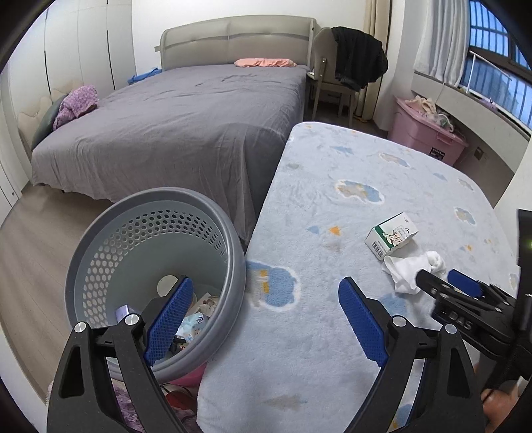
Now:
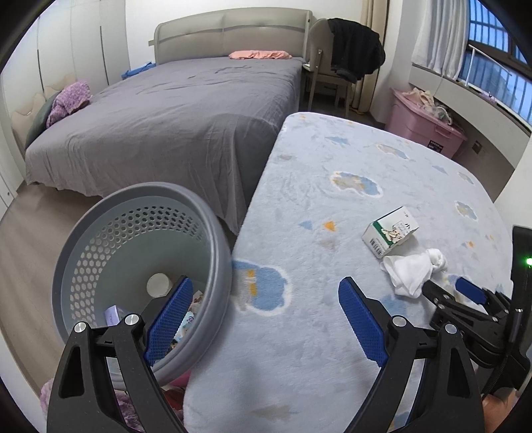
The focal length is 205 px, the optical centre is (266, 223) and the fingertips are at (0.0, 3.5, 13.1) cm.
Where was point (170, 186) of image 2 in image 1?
[185, 191]
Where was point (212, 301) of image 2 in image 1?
[229, 298]
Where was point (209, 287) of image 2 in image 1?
[226, 285]
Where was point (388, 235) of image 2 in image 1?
[389, 238]
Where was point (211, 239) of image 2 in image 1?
[227, 242]
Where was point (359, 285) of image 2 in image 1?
[360, 285]
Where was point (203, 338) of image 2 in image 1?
[219, 332]
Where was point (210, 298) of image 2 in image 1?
[227, 295]
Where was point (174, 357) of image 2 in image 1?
[188, 353]
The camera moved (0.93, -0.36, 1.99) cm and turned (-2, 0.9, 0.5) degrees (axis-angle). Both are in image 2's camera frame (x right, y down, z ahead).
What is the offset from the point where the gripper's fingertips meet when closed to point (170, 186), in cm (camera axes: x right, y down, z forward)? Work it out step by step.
Match in image 1: (185, 191)
Lens distortion: too large to triangulate
Estimated depth ≈ 24.4 cm
Right of the camera ≈ -12.6 cm
Down from the camera ≈ -4.9 cm
From the fingertips = (right, down, depth) - fingertips = (-12.6, -4.9, 24.4) - (0.0, 3.5, 13.1) = (-12.6, -8.4, 11.3) cm
If I closed now, would that point be between the fingertips? no
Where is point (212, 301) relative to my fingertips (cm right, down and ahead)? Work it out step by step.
Match in image 1: (229, 298)
Lens distortion: too large to triangulate
Estimated depth ≈ 15.7 cm
Right of the camera ≈ -4.5 cm
Down from the camera ≈ 6.5 cm
From the fingertips = (right, down, depth) - fingertips = (-4.5, 6.5, 15.7) - (0.0, 3.5, 13.1) = (-4.5, 3.0, 2.6) cm
If I closed now, would that point be between the fingertips? no
